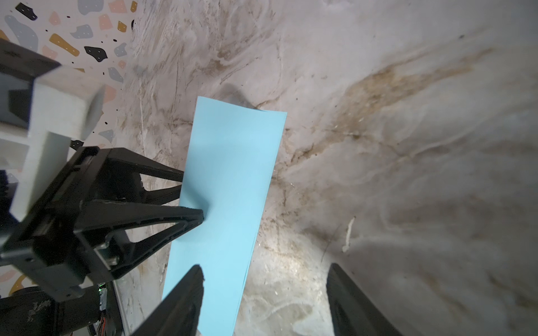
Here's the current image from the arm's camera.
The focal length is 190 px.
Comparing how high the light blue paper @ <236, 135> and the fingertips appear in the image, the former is higher.
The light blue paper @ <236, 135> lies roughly 102 mm from the fingertips.
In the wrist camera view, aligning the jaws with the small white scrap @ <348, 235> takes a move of 46 mm to the right and 10 mm up.
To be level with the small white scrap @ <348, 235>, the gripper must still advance 14 mm.
